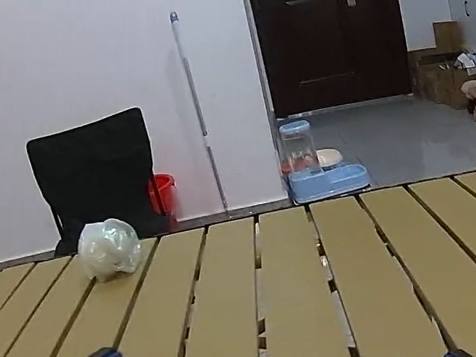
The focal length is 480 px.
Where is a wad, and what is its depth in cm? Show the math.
Location: (109, 248)
Opposite edges: (103, 221), (115, 275)
Size in the image = sqrt((115 - 103)**2 + (275 - 221)**2) = 55 px
True size ~ 5.6 cm
Distance = focal length * true size / size in the image = 480 * 5.6 / 55 = 48.9 cm
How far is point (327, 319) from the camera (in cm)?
34.3
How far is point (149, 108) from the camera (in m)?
1.647
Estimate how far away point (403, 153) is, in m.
2.444
